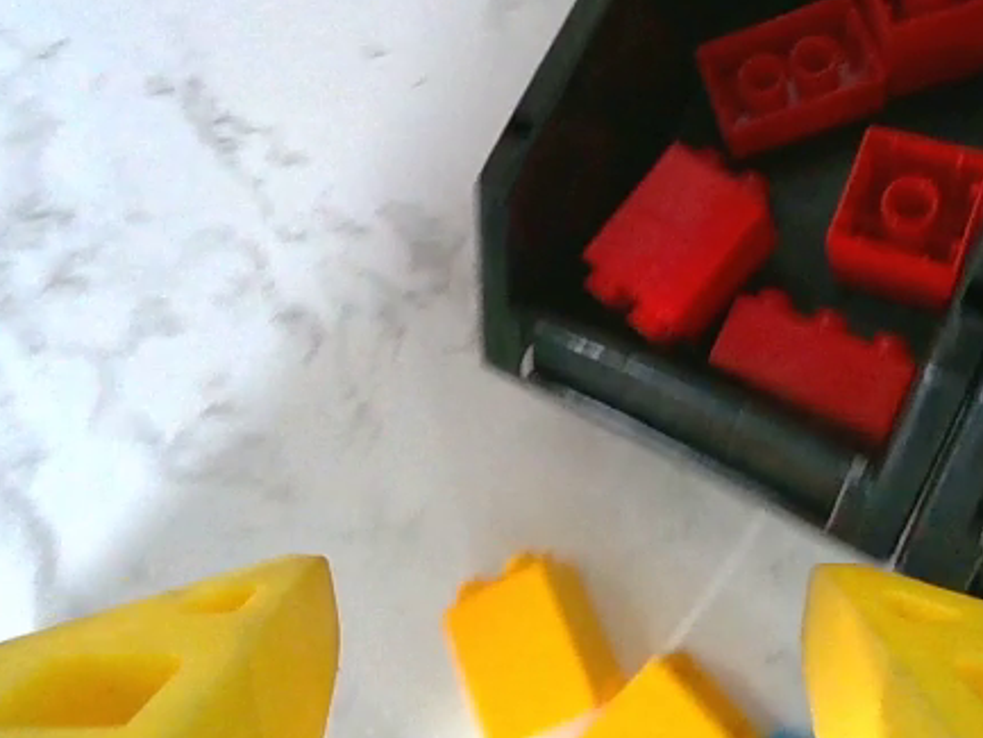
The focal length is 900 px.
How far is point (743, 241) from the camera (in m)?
0.231
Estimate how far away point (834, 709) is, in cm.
8.4
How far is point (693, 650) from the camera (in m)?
0.246
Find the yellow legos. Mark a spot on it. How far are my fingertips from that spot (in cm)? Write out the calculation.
Where the fingertips would meet: pixel (570, 606), depth ≈ 9.3 cm
Yellow legos: pixel (532, 639), depth ≈ 23.0 cm
Ahead = object depth − fingertip depth = 23.0 − 9.3 = 13.7 cm
Right of the fingertips ≈ -0.9 cm
Down from the fingertips ≈ 6.2 cm
Total distance = √(ahead² + right² + down²) = √(13.7² + (-0.9)² + 6.2²) = 15.1 cm
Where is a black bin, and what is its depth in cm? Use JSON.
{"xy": [570, 96], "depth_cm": 22.6}
